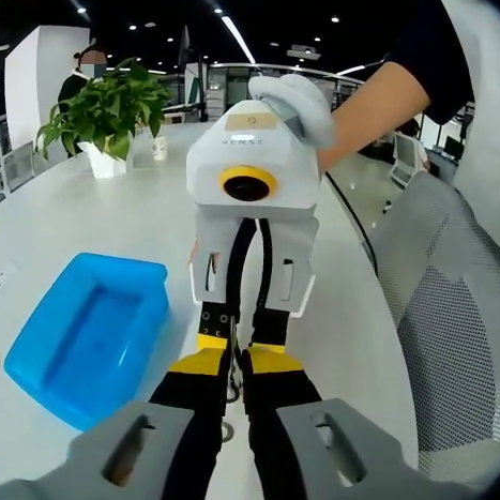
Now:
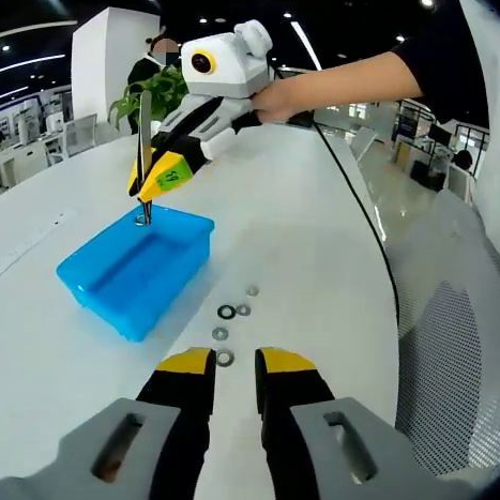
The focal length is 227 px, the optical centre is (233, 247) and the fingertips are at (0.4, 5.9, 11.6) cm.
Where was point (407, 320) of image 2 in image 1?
[396, 306]
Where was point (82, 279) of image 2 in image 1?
[33, 370]
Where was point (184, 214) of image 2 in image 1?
[129, 261]
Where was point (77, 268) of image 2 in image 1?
[23, 356]
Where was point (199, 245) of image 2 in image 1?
[153, 296]
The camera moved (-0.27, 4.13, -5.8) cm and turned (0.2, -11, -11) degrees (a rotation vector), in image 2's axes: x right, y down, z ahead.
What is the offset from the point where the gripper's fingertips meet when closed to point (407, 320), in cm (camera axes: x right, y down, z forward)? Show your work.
Match in image 1: (396, 306)
Lens distortion: too large to triangulate
Depth by eye ≈ 22.7 cm
Right of the camera ≈ 23.5 cm
Down from the camera ≈ 9.9 cm
From the fingertips = (right, down, depth) - fingertips = (23.5, 9.9, 22.7) - (0.4, 5.9, 11.6) = (23.1, 4.0, 11.1) cm
If I closed now, would that point be between the fingertips? no
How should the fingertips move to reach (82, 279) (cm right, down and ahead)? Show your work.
Match in image 1: (33, 370)
Lens distortion: too large to triangulate
Depth by eye ≈ 22.7 cm
Right of the camera ≈ -18.1 cm
Down from the camera ≈ 3.9 cm
From the fingertips = (right, down, depth) - fingertips = (-18.1, 3.9, 22.7) - (0.4, 5.9, 11.6) = (-18.5, -2.0, 11.1) cm
If I closed now, would that point be between the fingertips? no
